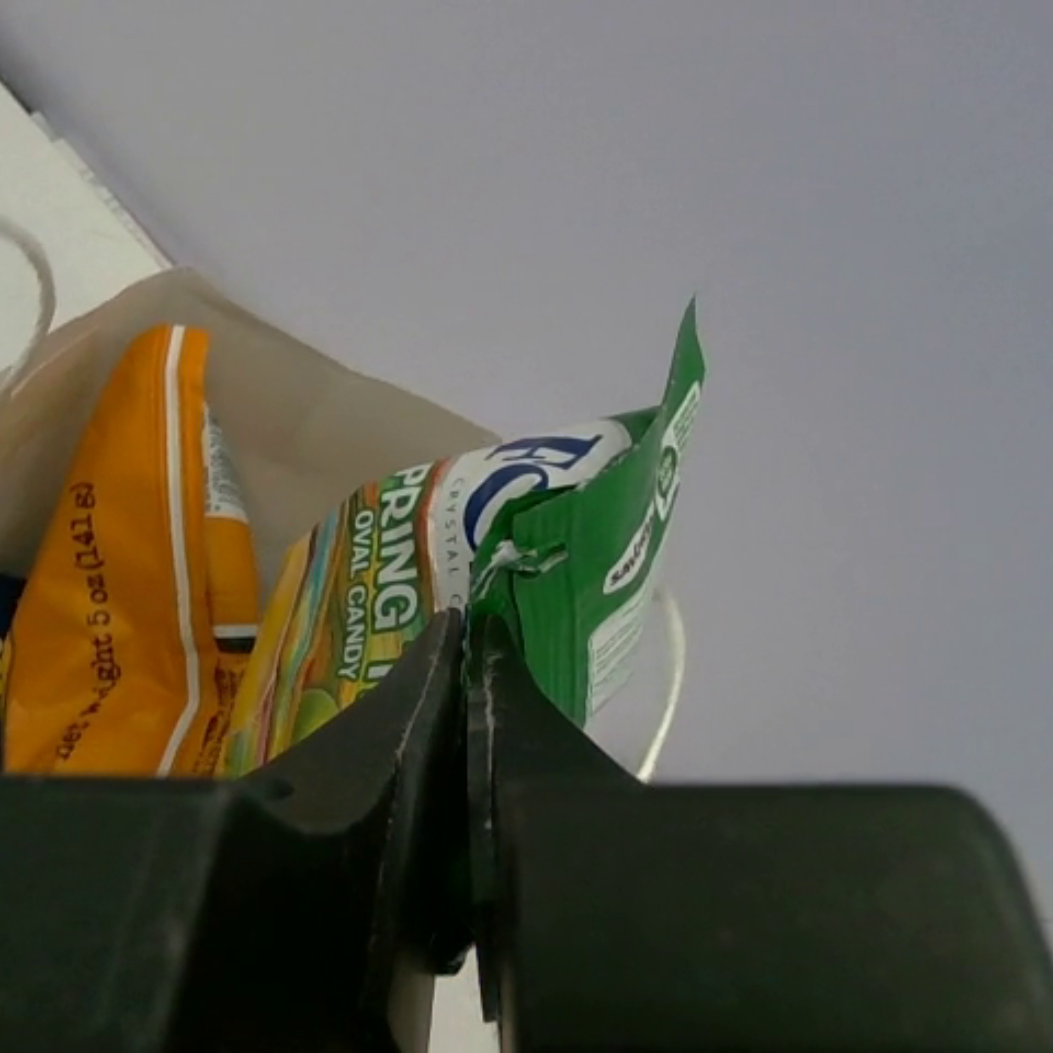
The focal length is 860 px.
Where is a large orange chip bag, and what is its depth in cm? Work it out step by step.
Position in the image: (139, 608)
Edges: (42, 547), (252, 556)
Apparent size = √((252 - 42)² + (556 - 547)²) = 210 px
True size ≈ 6.1 cm
Distance from the camera = focal length × true size / apparent size = 860 × 6.1 / 210 = 25.0 cm
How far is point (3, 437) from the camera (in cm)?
24.4
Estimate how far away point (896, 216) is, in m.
0.320
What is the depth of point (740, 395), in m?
0.399
